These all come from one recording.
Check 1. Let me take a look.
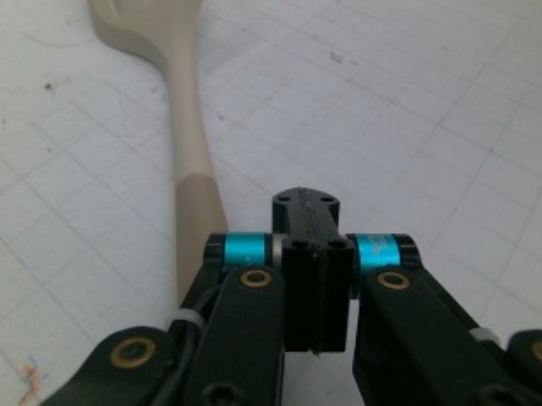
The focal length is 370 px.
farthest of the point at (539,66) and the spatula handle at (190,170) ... the point at (539,66)
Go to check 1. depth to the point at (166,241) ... 13 cm
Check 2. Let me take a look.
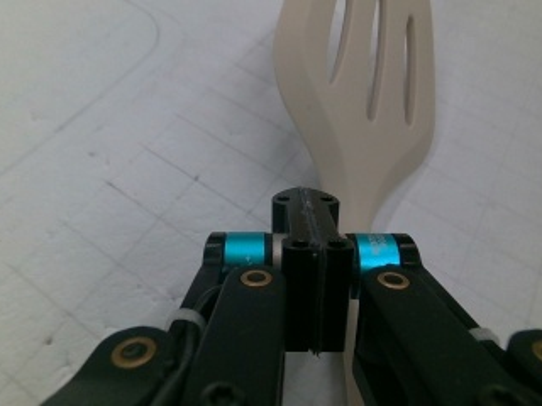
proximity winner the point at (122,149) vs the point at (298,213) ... the point at (298,213)
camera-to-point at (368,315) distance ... 6 cm
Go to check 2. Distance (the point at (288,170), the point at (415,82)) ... 6 cm
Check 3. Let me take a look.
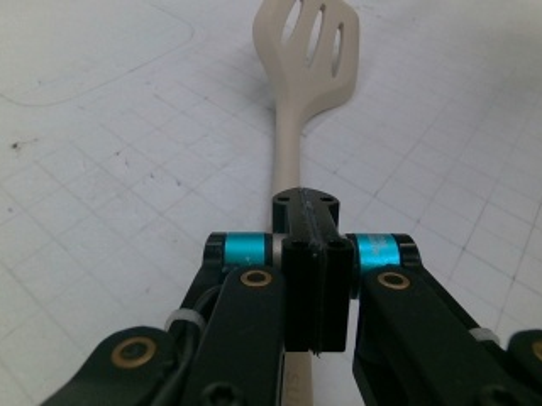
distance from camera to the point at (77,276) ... 15 cm
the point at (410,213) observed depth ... 18 cm
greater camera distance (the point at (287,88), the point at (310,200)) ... the point at (287,88)
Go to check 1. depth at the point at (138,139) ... 16 cm
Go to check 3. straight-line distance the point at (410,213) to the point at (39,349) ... 17 cm
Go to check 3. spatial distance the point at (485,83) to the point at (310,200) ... 25 cm
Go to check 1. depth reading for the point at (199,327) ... 6 cm
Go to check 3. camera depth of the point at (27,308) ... 14 cm
